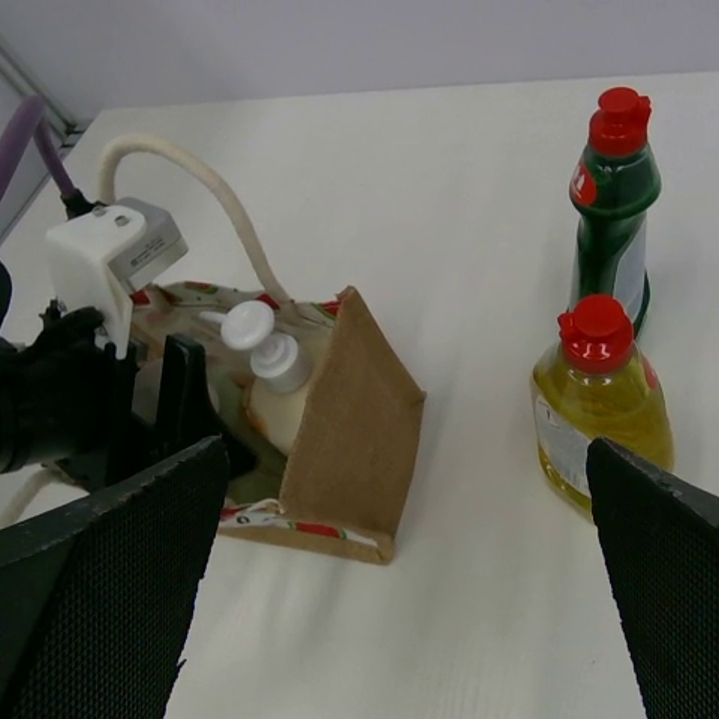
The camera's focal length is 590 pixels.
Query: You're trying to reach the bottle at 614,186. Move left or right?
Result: Going by the photo, right.
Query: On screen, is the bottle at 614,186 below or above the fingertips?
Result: In the camera image, the bottle at 614,186 is above the fingertips.
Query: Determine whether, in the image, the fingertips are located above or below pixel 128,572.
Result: In the image, the fingertips are above pixel 128,572.
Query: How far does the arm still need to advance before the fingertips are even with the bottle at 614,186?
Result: About 19.7 centimeters, forward only.
